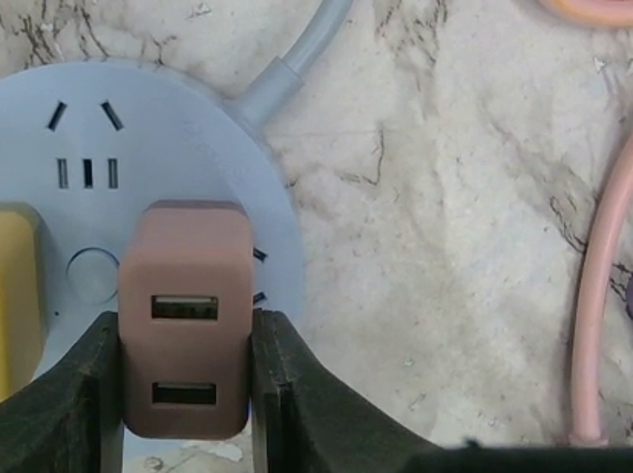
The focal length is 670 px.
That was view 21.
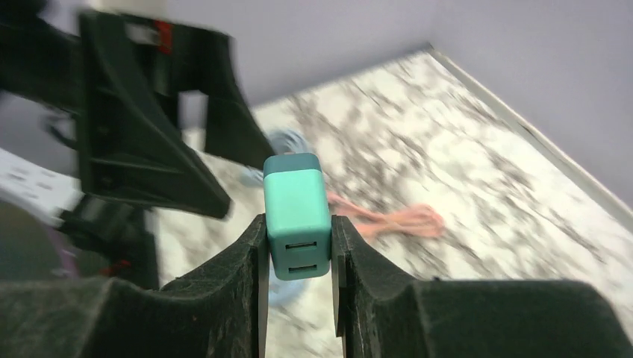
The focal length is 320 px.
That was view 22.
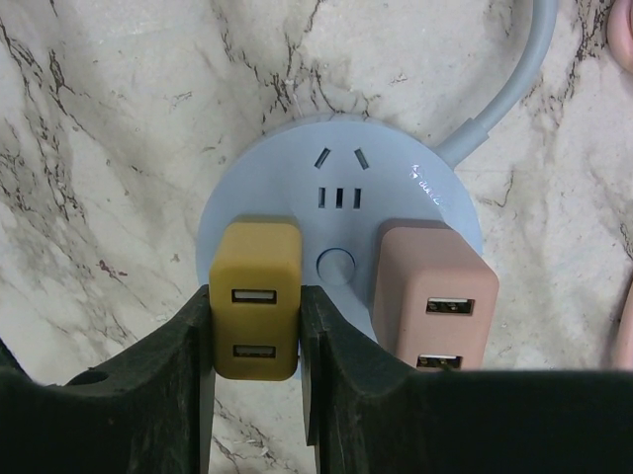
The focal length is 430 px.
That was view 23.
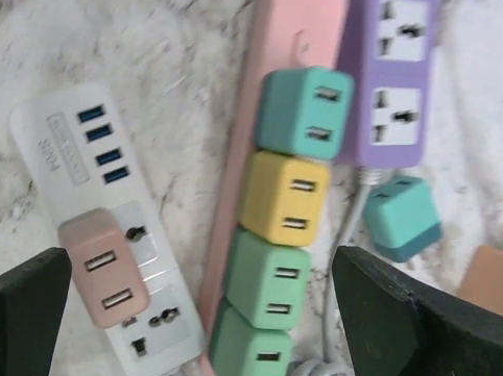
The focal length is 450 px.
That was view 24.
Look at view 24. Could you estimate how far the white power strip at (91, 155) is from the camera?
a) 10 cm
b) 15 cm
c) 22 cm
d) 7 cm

c

